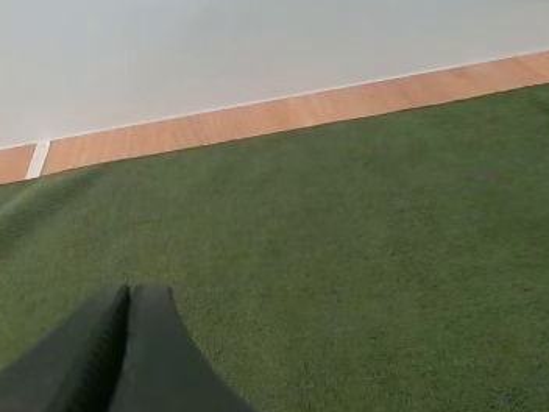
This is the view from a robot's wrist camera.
Q1. Check whether the distance from the camera to the towel at pixel (437,258) exceeds 0.2 m. Answer in JSON.
A1. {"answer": true}

Q2. the depth at the point at (189,244) in m? Roughly is fine. Answer in JSON.
A2. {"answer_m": 0.35}

Q3. Give me the depth of the point at (116,208). In m, please. Roughly is fine. Answer in JSON.
A3. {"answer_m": 0.39}

Q4. I need to know: is the point at (217,66) nearer the camera than the point at (259,278) is? Answer in JSON.
A4. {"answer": false}

Q5. I'd like the distance from the camera to the point at (448,103). In m, please. Roughly is fine. Answer in JSON.
A5. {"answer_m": 0.44}

